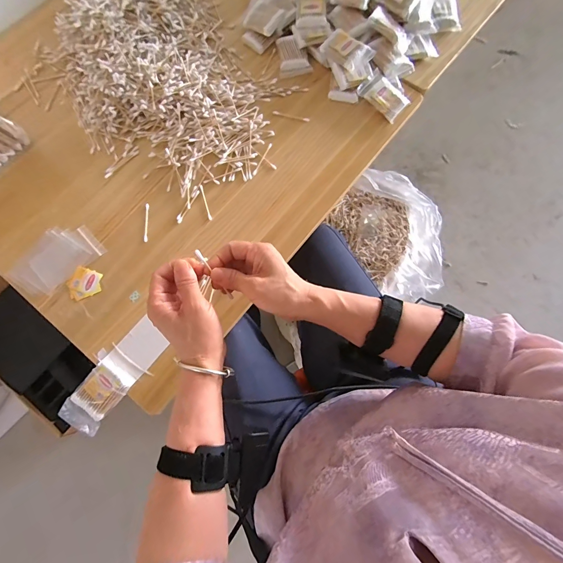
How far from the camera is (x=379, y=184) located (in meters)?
1.006

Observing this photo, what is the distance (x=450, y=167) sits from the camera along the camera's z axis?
1.192 meters

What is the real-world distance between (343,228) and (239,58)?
1.799ft

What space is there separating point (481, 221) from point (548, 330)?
41.8 centimetres

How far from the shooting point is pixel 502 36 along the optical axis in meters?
1.259

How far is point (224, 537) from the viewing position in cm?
27.8

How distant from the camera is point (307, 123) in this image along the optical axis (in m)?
0.618

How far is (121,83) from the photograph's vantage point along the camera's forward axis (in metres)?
0.562

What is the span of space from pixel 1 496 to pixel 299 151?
1.775m

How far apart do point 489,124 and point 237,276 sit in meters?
1.344

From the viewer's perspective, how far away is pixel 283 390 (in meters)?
0.483

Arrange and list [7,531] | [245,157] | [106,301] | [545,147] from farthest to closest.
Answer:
[7,531], [545,147], [245,157], [106,301]

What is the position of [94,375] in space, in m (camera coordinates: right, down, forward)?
(-0.300, 0.151, 0.489)

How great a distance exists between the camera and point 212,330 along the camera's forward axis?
30.9 cm

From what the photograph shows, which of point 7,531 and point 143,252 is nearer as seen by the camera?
point 143,252

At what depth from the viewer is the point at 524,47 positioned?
123.3 cm

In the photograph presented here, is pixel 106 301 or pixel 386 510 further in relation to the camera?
pixel 106 301

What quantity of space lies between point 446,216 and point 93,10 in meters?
1.146

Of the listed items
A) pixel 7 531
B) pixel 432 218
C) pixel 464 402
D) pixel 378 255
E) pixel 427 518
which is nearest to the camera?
pixel 427 518

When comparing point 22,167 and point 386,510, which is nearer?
point 386,510

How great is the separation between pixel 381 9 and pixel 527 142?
35.45 inches

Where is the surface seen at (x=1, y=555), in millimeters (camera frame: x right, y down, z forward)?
(-1128, 1102, 1224)

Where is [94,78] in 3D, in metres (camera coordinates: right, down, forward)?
(-0.362, -0.395, 0.591)
